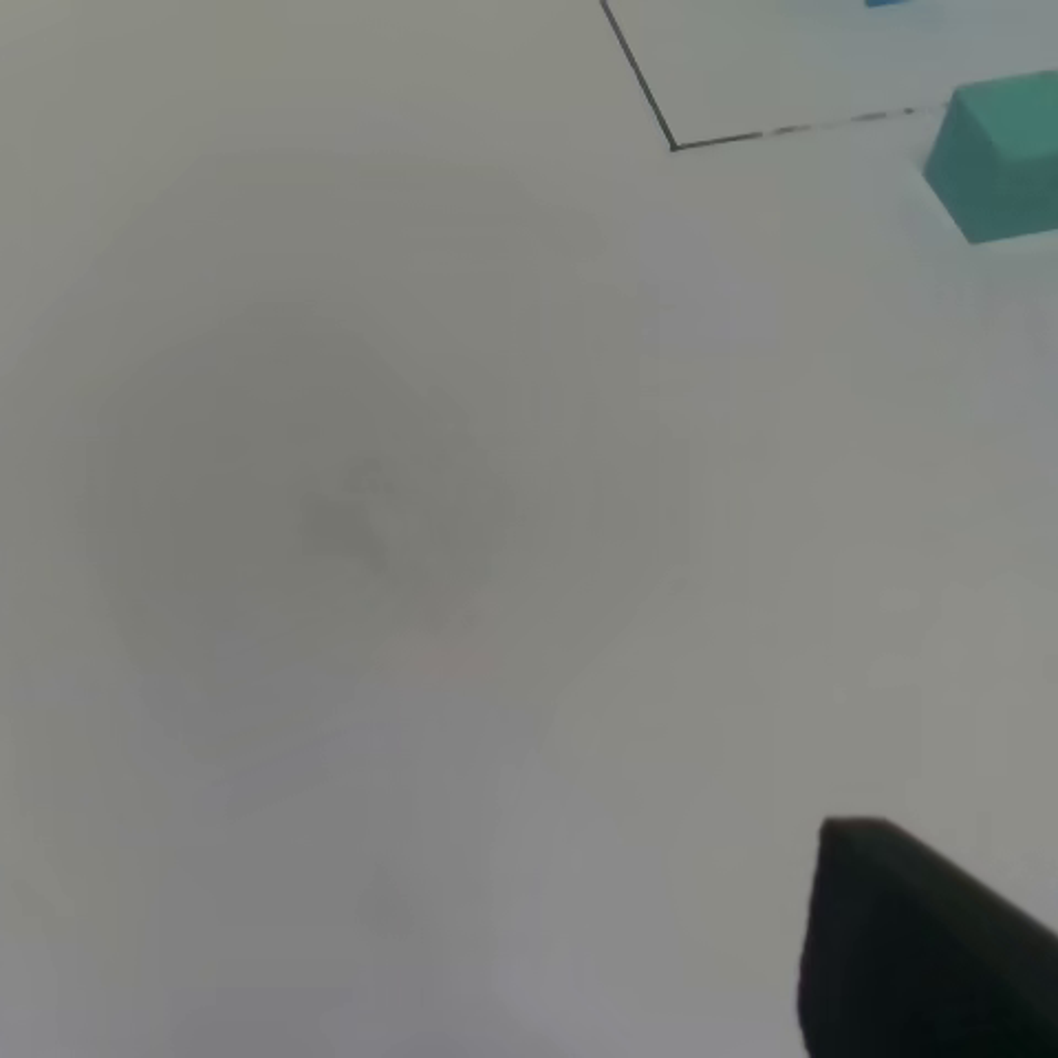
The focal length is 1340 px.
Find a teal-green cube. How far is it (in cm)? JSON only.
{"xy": [997, 159], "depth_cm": 46.3}
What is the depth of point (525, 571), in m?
0.411
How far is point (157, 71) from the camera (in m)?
0.562
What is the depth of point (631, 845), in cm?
36.0
